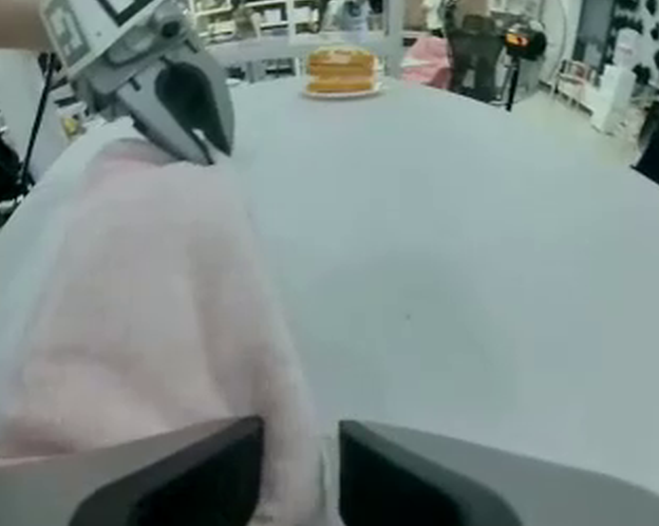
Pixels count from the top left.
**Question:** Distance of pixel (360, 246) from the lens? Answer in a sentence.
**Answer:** It's about 19.8 cm away.

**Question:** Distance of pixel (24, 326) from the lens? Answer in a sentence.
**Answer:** It's about 15.4 cm away.

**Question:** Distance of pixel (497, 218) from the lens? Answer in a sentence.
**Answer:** It's about 21.9 cm away.

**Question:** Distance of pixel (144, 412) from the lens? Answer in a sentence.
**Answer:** It's about 11.2 cm away.

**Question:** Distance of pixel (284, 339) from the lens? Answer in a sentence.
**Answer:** It's about 14.5 cm away.

